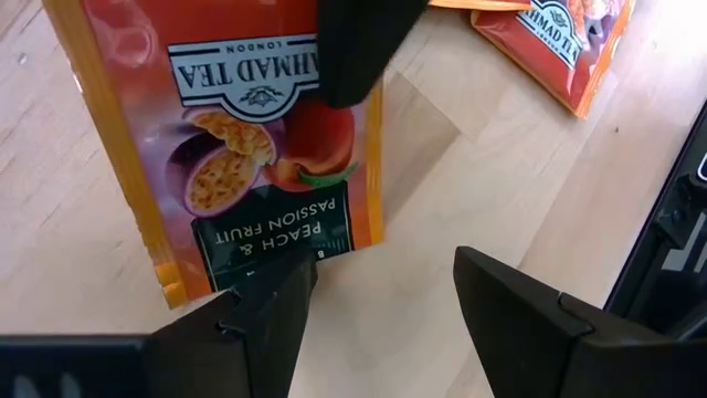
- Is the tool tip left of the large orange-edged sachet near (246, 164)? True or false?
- false
